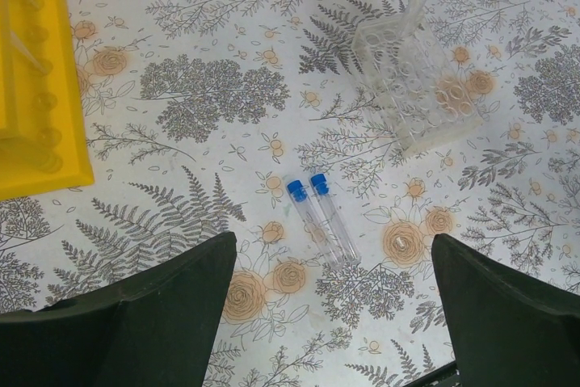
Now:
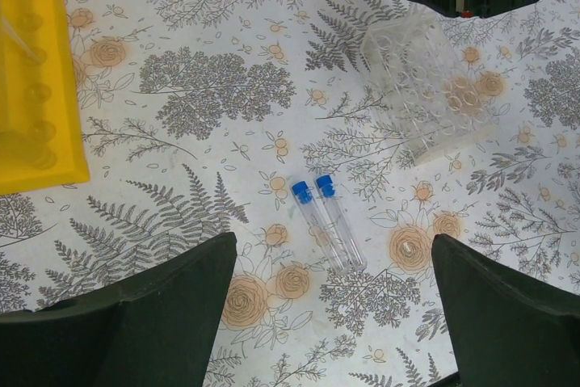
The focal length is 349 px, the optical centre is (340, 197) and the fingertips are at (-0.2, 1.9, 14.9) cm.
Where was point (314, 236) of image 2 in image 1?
[310, 233]
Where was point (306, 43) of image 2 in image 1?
[299, 47]
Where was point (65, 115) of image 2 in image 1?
[70, 121]
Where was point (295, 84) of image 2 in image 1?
[289, 87]
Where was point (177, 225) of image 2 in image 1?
[177, 224]
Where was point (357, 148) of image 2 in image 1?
[350, 147]
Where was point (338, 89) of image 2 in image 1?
[331, 91]
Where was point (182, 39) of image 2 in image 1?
[181, 47]
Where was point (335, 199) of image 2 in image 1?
[329, 196]
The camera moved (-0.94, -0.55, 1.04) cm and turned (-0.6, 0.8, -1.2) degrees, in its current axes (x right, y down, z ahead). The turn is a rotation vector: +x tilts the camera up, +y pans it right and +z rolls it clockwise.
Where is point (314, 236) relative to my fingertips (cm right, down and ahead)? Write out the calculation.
Same point in image 1: (310, 233)
Lens distortion: small
Without the rotation = (310, 233) rotated by (0.6, -0.8, 1.2) degrees = (304, 229)
Disparity in x = 304 - 314 = -10 px
Pixels from centre = 304 - 340 = -36 px
Depth = (focal length * move right - pixels from centre * move ahead) / disparity = (349 * (-0.94) - (-36) * 1.04) / (-10) = (-328.06 - (-37.44)) / (-10) = -290.62 / (-10) = 29.1 cm
Right of the camera = (x - centre x) * depth / focal length = (314 - 340) * 29.1 / 349 = -2.2 cm
Down from the camera = (y - centre y) * depth / focal length = (236 - 197) * 29.1 / 349 = 3.3 cm
From the fingertips = (right, down, depth) - fingertips = (-2.2, 3.3, 29.1) - (-0.2, 1.9, 14.9) = (-2.0, 1.4, 14.2) cm
Between the fingers? no
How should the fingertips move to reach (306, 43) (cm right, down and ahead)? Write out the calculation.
Same point in image 1: (299, 47)
Lens distortion: small
Without the rotation = (299, 47) rotated by (0.6, -0.8, 1.2) degrees = (297, 42)
Disparity in x = 297 - 306 = -9 px, too small to triangulate
Estimated depth ≈ 33.7 cm
Right of the camera = (x - centre x) * depth / focal length = (306 - 340) * 33.7 / 349 = -3.3 cm
Down from the camera = (y - centre y) * depth / focal length = (43 - 197) * 33.7 / 349 = -14.9 cm
From the fingertips = (right, down, depth) - fingertips = (-3.3, -14.9, 33.7) - (-0.2, 1.9, 14.9) = (-3.1, -16.8, 18.8) cm
Between the fingers? no
